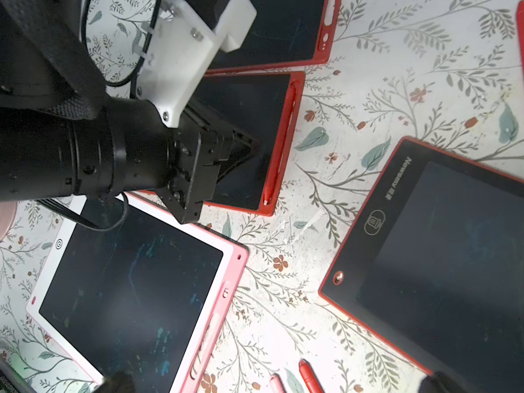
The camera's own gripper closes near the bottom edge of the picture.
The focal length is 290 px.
Input: What horizontal-and-vertical displacement aligns the gripper with the red stylus @ [523, 14], in centimeters? Roughly is fine. Reply in plain English.
Output: The end effector points straight at the red stylus @ [523, 14] after shifting 19 centimetres to the right and 12 centimetres up.
Input: The pink tablet @ [130, 300], left or right of the fingertips, and how much, in centimeters? Roughly is fine. Reply in plain English.
Output: To be in line with the pink tablet @ [130, 300], the fingertips should slide 17 centimetres to the left.
Input: Looking down the gripper's axis, how far ahead of the tips is the red stylus @ [523, 14], in centimeters? Roughly is fine. Reply in plain English.
Output: Along the gripper's pointing direction, the red stylus @ [523, 14] lies ahead of the fingertips by 21 centimetres.
Input: Tell me the distance from the camera to the pink tablet @ [130, 300]. Measure in centimeters. Roughly is fine. Reply in plain English.
Output: The camera is separated from the pink tablet @ [130, 300] by 32 centimetres.
